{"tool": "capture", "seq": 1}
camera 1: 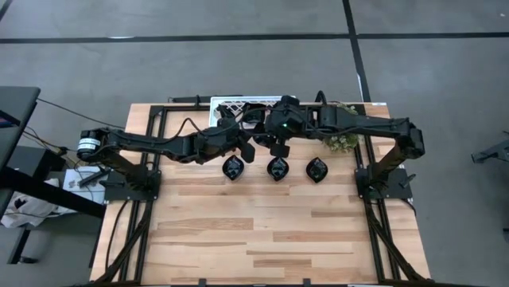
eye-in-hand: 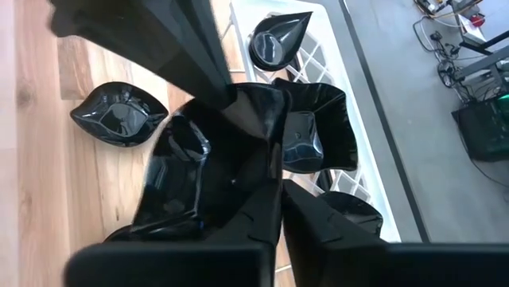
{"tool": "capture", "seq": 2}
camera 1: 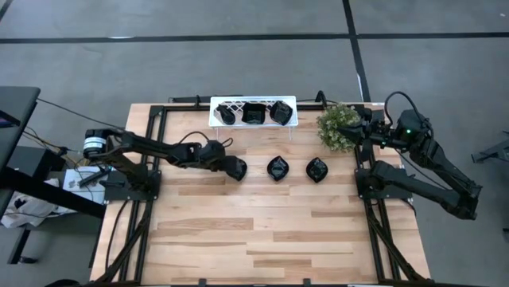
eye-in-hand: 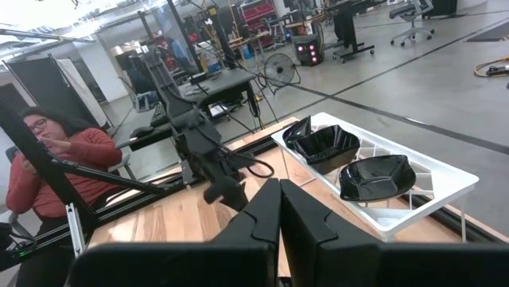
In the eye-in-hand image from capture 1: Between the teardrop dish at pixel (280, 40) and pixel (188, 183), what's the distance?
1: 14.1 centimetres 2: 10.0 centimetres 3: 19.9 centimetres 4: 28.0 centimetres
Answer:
3: 19.9 centimetres
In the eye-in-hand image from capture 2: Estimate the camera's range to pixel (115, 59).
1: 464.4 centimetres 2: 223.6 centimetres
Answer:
1: 464.4 centimetres
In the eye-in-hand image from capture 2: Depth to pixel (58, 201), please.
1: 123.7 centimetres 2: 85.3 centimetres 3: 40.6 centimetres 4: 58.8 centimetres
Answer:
1: 123.7 centimetres
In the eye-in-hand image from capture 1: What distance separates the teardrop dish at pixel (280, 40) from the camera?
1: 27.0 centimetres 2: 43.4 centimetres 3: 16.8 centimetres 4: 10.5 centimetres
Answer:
1: 27.0 centimetres
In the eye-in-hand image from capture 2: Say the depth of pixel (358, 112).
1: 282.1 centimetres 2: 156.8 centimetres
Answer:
1: 282.1 centimetres
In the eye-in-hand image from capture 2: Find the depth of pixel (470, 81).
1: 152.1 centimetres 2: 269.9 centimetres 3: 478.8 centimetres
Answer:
2: 269.9 centimetres
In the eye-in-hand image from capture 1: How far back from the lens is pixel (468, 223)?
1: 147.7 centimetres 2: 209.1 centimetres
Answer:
2: 209.1 centimetres
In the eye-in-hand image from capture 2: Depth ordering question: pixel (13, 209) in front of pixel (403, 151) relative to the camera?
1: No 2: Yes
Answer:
1: No
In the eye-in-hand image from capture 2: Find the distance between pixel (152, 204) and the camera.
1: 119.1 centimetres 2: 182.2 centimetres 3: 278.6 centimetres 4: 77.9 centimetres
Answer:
4: 77.9 centimetres
